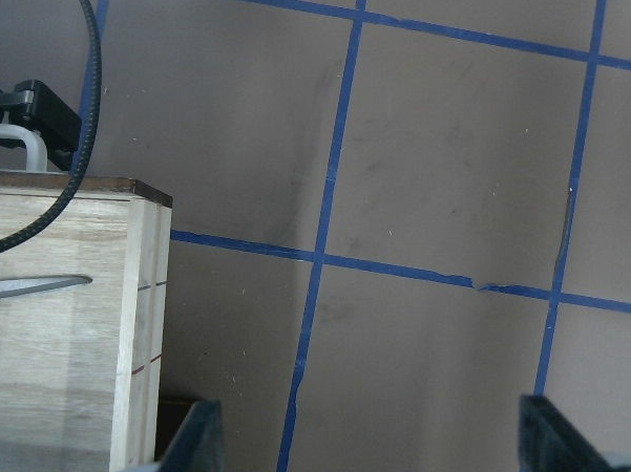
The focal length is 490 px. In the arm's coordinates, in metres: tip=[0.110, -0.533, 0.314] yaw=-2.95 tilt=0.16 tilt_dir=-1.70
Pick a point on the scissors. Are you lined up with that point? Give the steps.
Scissors: pixel (7, 287)
Where the gripper would land: (330, 307)
Error right in the picture ≈ -0.236 m
Error up in the picture ≈ 0.032 m
Picture right, in the arm's axes = (cos(yaw), sin(yaw)) = (cos(-2.95), sin(-2.95)) = (-0.982, -0.190)
Picture up, in the arm's axes = (-sin(yaw), cos(yaw)) = (0.190, -0.982)
Move = error right × picture right + error up × picture up = -0.236 × (-0.982, -0.190) + 0.032 × (0.190, -0.982) = (0.238, 0.013) m
Target = tip + move = (0.110, -0.533) + (0.238, 0.013) = (0.348, -0.520) m
Length of the move = √(0.238² + 0.013²) = 0.238 m
Lined up (within 0.02 m)? 0.238 ≥ 0.02, so no
